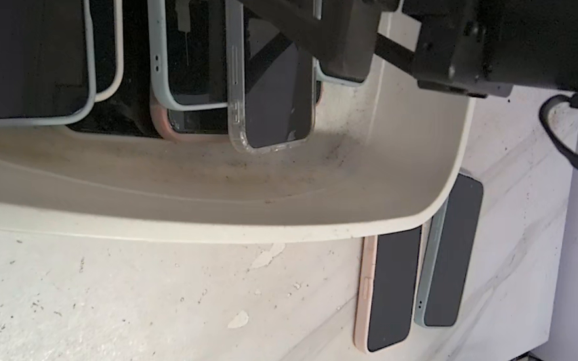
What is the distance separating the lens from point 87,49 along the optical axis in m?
0.180

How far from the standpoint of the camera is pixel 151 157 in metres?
0.242

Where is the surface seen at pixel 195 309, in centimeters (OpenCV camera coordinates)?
(-6.2, 7.8, 27.8)

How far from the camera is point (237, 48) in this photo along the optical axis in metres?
0.237

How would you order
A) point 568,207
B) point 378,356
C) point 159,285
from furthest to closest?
point 568,207 → point 378,356 → point 159,285

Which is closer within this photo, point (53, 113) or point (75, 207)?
point (75, 207)

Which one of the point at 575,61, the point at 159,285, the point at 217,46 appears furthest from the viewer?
the point at 159,285

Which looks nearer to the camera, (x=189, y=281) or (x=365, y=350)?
(x=189, y=281)

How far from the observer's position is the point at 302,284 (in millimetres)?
345

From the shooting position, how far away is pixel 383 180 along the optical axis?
0.333m

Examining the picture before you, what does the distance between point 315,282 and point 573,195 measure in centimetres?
57.1

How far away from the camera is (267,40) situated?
253 millimetres

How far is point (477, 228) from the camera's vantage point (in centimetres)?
51.7

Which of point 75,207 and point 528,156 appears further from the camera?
point 528,156

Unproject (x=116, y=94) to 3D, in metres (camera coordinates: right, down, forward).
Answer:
(-0.089, -0.041, 0.215)

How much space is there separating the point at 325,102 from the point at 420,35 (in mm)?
171

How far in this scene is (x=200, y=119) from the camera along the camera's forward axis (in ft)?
0.793

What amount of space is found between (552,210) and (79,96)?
69.5cm

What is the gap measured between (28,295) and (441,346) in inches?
17.39

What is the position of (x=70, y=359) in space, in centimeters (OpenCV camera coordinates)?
(-12.0, 9.1, 22.3)

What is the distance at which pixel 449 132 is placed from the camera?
1.098ft

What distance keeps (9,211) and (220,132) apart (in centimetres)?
13.9

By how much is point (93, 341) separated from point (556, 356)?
2.516ft
